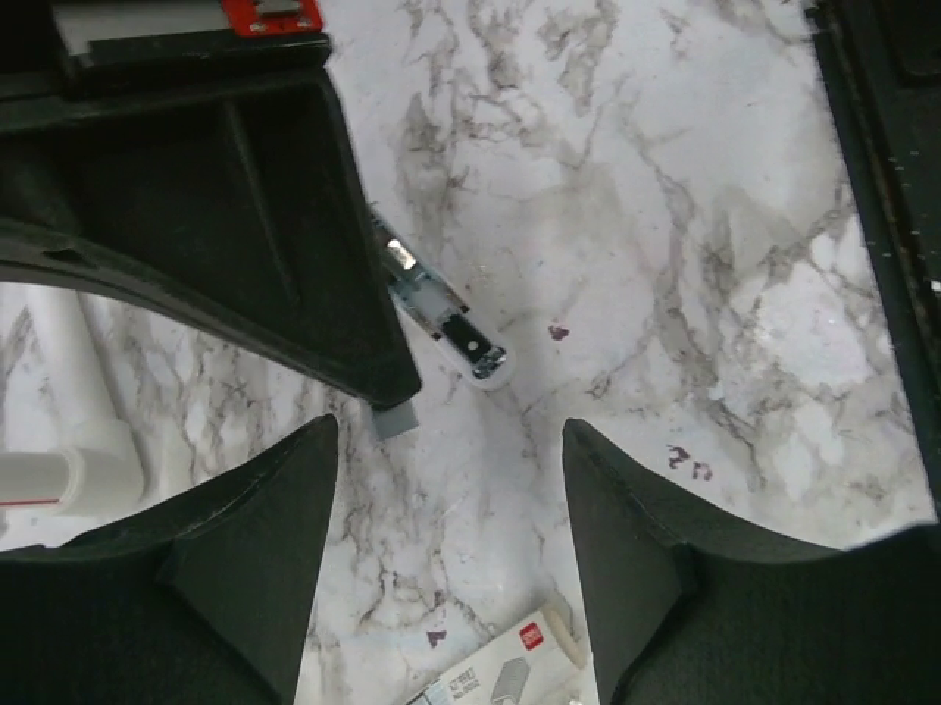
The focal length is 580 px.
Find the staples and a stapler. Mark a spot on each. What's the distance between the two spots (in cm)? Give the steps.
Staples: at (396, 423), depth: about 15.6 cm
Stapler: at (449, 325), depth: about 27.9 cm
Gap in the image plane: about 3.5 cm
Depth gap = 27.9 - 15.6 = 12.3 cm
Total distance = sqrt(gap in the image plane^2 + depth gap^2) = sqrt(3.5^2 + 12.3^2) = 12.8 cm
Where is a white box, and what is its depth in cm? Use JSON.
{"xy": [506, 676], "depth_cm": 23.0}
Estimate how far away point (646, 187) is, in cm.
28.8
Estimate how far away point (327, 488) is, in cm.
13.6
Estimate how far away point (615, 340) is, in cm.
27.3
